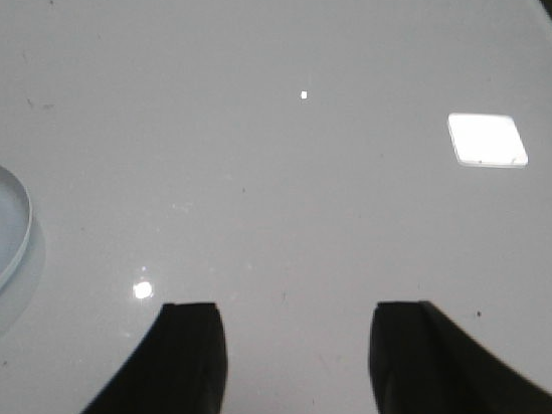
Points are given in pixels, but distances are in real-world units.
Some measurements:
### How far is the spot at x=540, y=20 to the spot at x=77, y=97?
61.6 cm

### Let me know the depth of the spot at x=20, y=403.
33.4 cm

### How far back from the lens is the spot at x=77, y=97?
54.7 cm

